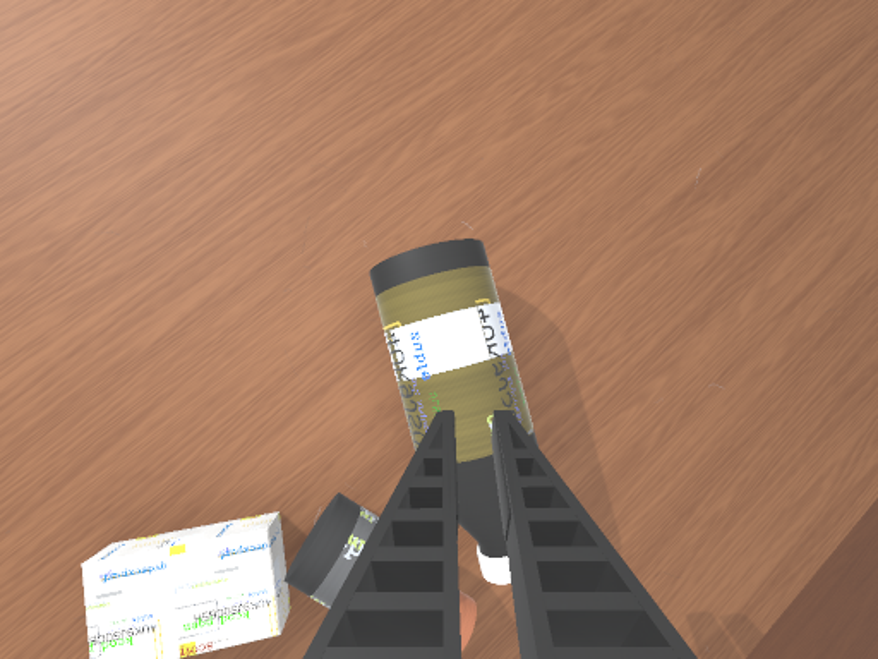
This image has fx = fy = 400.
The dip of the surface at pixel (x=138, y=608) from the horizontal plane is 0 degrees.
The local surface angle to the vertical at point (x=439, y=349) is 72 degrees.
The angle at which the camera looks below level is 81 degrees.
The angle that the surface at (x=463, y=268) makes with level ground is 22 degrees.
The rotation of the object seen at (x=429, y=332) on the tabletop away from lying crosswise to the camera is 75 degrees.
